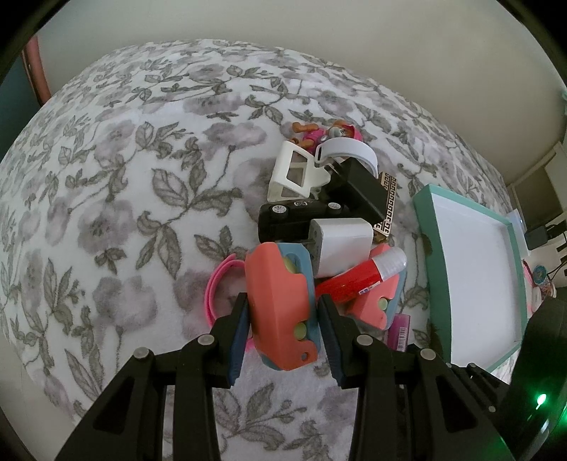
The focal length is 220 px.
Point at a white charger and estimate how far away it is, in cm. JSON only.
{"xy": [339, 242], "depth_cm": 14.6}
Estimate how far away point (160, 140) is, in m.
0.193
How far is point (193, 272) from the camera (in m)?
0.156
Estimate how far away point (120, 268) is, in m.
0.143
